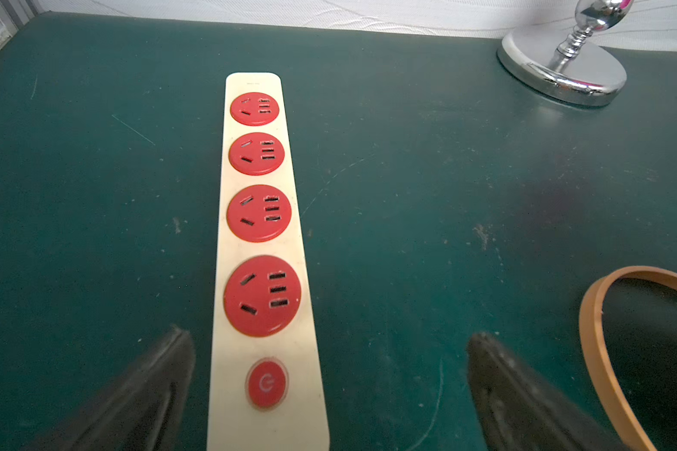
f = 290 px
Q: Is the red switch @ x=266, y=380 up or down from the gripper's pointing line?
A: down
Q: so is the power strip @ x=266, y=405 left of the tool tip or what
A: yes
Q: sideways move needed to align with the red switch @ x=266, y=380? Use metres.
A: left by 0.025 metres
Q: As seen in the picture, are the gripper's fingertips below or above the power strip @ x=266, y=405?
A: above
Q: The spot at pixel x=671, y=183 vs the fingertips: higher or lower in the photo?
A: higher
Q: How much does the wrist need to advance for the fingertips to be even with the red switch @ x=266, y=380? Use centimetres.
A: 0.7 centimetres
